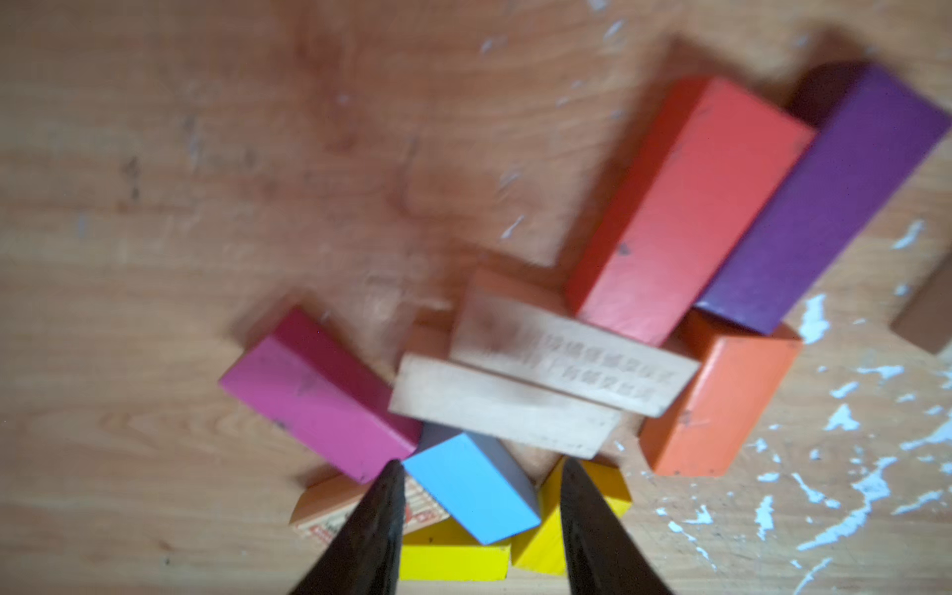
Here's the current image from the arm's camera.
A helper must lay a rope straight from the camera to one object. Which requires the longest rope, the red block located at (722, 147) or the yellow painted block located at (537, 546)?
The yellow painted block.
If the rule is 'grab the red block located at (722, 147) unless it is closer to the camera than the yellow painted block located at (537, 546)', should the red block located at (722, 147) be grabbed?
No.
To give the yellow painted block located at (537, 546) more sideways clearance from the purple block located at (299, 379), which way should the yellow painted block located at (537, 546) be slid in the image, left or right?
Right.
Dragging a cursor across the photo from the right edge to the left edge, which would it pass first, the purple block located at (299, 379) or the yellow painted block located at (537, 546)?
The yellow painted block.
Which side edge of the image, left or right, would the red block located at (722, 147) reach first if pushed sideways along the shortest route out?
Right.
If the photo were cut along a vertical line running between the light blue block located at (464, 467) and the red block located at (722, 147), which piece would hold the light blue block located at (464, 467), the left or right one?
Left.
